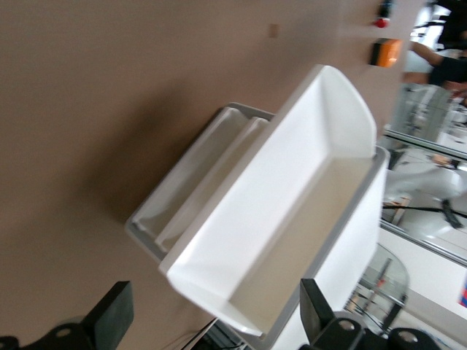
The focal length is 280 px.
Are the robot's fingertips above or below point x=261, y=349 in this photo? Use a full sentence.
The robot's fingertips appear above point x=261, y=349 in the photo.

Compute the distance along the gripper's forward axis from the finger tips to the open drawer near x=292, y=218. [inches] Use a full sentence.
To be level with the open drawer near x=292, y=218, the gripper must still advance 8.5in.

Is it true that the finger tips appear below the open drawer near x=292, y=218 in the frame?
Yes.

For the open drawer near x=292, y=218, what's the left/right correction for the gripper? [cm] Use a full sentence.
Seen from the wrist camera, the open drawer near x=292, y=218 is offset from the fingertips by 8.6cm to the right.

